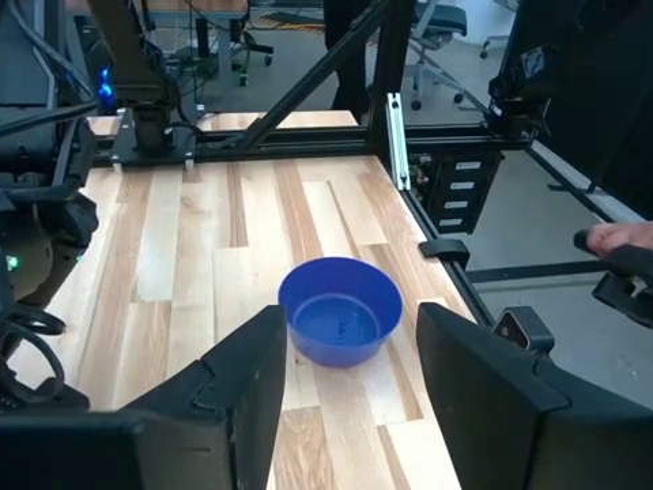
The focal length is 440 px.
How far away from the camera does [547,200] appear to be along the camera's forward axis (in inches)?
97.92

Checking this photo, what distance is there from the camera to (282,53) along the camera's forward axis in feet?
13.033

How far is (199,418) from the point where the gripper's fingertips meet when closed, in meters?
0.060

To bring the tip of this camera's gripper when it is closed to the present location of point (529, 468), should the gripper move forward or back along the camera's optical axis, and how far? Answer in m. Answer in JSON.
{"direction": "back", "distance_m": 0.047}

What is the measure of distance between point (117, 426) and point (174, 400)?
0.027 meters

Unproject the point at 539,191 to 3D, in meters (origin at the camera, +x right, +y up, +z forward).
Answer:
(1.228, 0.310, 2.567)

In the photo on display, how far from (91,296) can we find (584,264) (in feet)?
6.958

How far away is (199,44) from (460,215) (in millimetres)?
2995

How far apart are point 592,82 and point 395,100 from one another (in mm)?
2383

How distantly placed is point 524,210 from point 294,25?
3.053m

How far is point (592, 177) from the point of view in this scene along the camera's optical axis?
2.617 m

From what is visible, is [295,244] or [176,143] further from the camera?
[176,143]

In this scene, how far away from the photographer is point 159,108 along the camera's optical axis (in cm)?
63.6

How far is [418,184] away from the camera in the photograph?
0.830 m

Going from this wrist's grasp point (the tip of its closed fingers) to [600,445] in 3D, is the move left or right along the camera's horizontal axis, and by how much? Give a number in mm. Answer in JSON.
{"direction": "right", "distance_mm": 23}

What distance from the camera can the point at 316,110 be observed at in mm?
979

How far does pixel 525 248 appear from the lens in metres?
2.115

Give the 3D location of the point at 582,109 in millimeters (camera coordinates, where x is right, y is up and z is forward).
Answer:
(1503, 794, 2609)

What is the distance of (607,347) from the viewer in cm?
165.8

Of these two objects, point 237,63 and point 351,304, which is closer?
point 351,304

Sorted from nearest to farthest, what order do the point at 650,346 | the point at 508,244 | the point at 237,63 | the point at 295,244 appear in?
the point at 295,244 < the point at 650,346 < the point at 508,244 < the point at 237,63

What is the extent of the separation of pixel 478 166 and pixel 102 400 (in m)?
0.712

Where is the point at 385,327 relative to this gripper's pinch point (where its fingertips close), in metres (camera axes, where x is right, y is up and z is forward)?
(0.052, -0.063, 0.334)

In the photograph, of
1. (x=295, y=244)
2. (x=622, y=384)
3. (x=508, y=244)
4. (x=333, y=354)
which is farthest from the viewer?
(x=508, y=244)

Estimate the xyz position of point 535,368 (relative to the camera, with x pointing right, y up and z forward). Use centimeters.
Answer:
(3.4, -2.0, 7.2)

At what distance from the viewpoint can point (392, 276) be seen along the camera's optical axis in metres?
0.532

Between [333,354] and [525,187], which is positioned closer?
[333,354]
